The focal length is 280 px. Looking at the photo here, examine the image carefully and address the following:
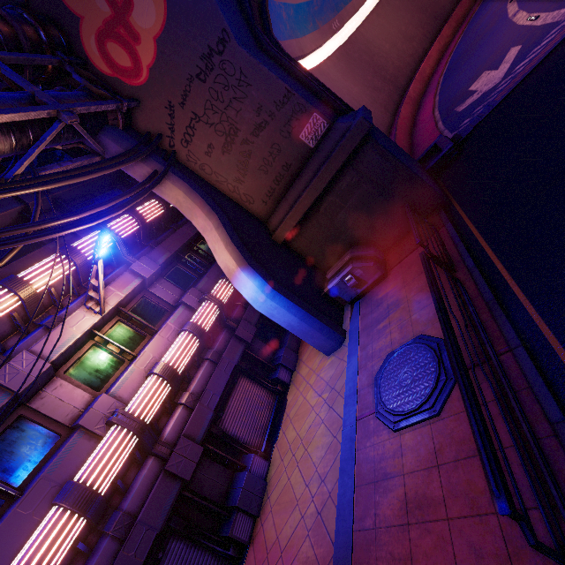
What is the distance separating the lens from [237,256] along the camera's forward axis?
944cm

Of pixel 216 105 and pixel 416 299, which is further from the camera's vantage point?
pixel 216 105

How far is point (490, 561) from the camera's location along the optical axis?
3.36 metres

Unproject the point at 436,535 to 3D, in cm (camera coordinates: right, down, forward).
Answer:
(217, 357, 399)

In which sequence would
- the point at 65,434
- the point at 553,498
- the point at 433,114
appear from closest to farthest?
the point at 553,498 → the point at 65,434 → the point at 433,114

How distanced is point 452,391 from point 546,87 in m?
10.0

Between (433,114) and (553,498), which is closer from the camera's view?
(553,498)

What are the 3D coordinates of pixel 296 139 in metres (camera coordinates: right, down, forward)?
(0.48, -5.01, 9.92)

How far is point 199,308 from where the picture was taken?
428 inches

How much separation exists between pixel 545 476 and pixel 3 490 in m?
9.82

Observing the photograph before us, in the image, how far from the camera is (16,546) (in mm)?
5492

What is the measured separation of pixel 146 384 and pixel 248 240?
5766mm

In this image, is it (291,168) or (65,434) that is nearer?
(65,434)

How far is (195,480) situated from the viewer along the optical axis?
8.07 meters

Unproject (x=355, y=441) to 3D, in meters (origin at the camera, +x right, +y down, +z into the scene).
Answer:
(1.65, 3.61, 6.40)

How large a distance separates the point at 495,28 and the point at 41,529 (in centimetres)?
2916

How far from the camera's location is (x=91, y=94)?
31.0 feet

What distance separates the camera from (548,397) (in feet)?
12.5

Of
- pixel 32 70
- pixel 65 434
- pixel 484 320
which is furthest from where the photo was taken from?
pixel 32 70

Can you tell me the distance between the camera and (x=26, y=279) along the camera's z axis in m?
8.00

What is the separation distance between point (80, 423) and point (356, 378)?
23.5 feet

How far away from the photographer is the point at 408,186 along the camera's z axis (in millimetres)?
9523

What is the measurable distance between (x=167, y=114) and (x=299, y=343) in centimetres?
1076
